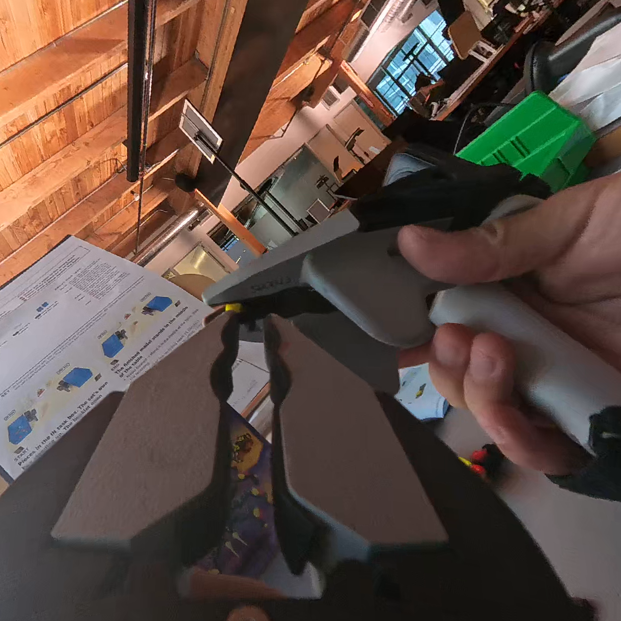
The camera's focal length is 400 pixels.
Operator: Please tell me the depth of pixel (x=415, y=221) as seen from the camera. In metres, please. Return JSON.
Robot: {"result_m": 0.167}
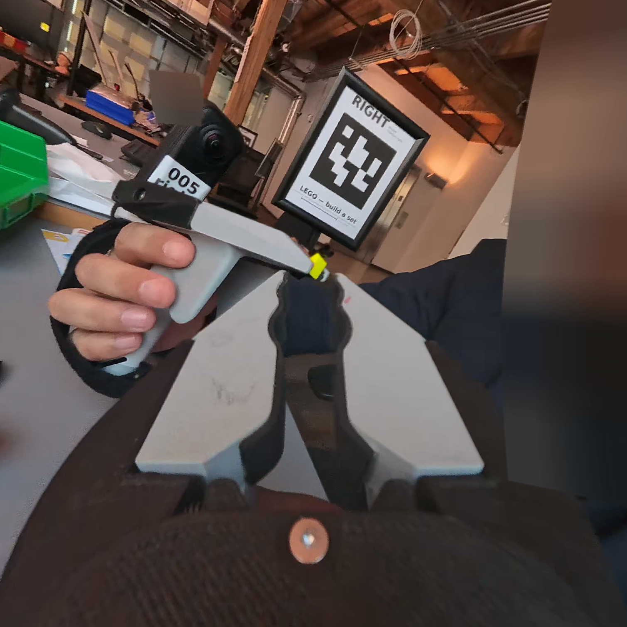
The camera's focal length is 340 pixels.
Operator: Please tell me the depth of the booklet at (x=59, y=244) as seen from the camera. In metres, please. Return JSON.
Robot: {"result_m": 0.413}
